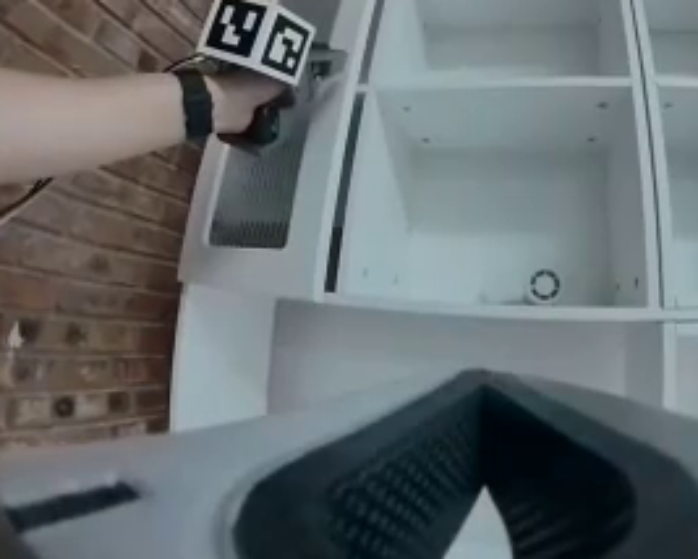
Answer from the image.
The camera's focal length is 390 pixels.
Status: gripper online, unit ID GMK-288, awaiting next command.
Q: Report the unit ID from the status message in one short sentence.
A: The unit ID is GMK-288.
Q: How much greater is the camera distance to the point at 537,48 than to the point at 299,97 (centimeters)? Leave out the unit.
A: 25.6
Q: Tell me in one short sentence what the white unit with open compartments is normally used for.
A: It is normally used for storing or displaying things.
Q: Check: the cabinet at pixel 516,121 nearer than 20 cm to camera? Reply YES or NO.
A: NO
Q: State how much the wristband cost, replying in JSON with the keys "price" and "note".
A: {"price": null, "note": "The photo can't show what the wristband cost."}
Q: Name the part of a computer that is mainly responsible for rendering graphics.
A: The GPU (graphics processing unit)
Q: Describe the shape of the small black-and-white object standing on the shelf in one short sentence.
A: Its visible face is round, like a ring.
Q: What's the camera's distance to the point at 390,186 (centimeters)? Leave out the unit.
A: 65.6
